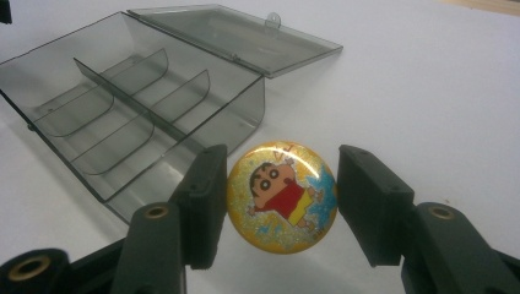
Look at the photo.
The lid at (249, 39) and the round glossy yellow cartoon badge: which of them is farther from the lens?

The lid.

Planning a pinch grasp on the round glossy yellow cartoon badge: how wide is it?

0.037m.

Using depth, how far is the lid at (249, 39) from the round glossy yellow cartoon badge at (282, 205)?

0.252m.

